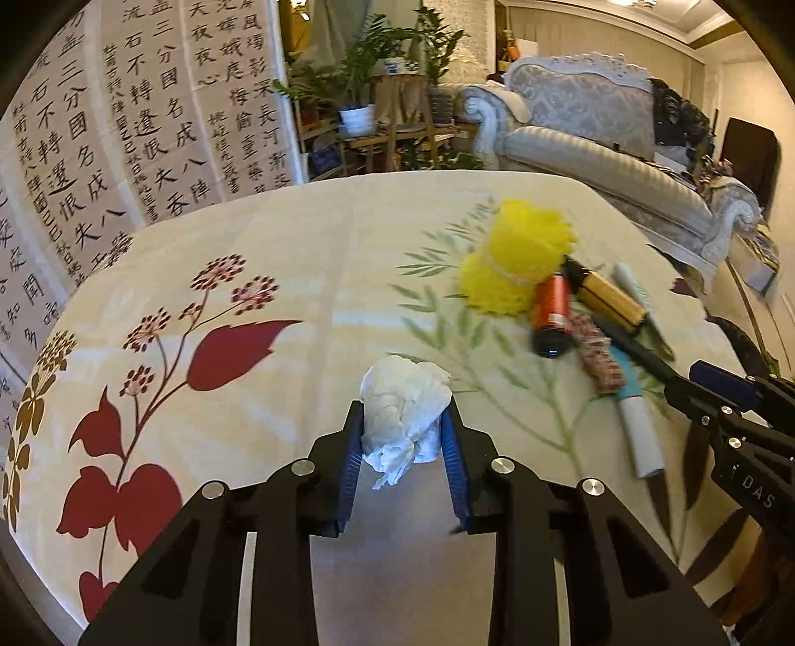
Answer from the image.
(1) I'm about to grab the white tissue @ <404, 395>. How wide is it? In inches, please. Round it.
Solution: 1
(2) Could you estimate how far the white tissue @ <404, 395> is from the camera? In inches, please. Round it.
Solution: 4
